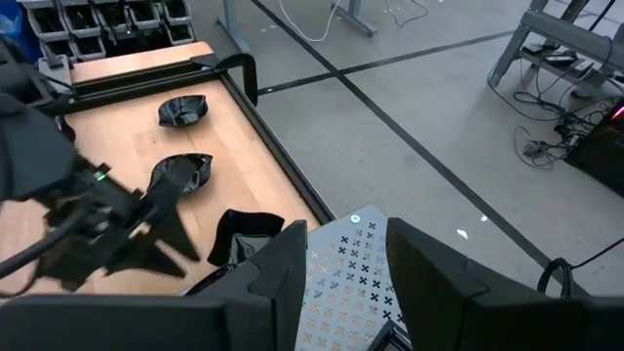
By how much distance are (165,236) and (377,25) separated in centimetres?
311.7

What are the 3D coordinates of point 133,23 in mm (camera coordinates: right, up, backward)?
(-1110, 944, -1923)

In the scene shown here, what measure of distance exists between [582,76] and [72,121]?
108.32 inches

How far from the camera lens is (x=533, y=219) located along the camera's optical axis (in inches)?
62.05

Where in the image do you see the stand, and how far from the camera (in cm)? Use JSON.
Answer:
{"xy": [341, 263], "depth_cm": 27.5}

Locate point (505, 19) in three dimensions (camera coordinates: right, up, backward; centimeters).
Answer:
(201.4, 164.9, -327.5)

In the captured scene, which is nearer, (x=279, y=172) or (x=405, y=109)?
(x=279, y=172)

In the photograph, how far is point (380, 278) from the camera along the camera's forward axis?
0.880 ft

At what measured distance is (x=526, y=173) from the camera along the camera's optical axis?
1.80 metres

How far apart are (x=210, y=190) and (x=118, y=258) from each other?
0.655 ft

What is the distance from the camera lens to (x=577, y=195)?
170.9 centimetres

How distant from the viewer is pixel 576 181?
1.78 metres

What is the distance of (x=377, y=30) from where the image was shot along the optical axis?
2.90m

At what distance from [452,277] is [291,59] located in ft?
8.39

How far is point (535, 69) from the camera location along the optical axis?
2.53 m

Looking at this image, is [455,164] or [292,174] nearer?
[292,174]

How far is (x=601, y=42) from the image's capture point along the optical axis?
1801 millimetres

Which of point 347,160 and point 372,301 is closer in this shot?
point 372,301
